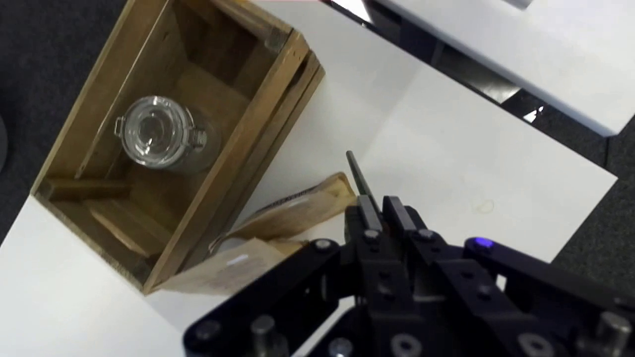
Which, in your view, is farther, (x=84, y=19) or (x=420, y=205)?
(x=84, y=19)

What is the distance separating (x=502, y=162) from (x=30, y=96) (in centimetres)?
195.9

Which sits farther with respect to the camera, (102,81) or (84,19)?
(84,19)

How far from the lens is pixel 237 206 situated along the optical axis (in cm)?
50.2

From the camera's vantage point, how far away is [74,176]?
0.48m

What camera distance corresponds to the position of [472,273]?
0.320ft

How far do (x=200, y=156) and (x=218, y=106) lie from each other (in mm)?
94

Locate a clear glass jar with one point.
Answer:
[154,132]

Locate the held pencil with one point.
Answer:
(359, 174)

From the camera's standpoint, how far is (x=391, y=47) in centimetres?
48.3

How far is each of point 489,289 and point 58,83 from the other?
1.94m

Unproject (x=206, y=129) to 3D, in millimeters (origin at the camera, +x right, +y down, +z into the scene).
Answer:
(-157, -72, 501)

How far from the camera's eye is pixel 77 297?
0.60 meters

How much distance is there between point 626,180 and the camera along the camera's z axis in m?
1.05

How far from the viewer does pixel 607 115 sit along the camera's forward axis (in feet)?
1.36

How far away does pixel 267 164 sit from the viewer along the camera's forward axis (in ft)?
1.69

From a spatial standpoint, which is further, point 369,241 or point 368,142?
point 368,142

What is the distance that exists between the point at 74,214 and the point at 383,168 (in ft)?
1.39

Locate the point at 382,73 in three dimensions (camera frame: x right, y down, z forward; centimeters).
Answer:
(10.0, -15.0, 48.6)
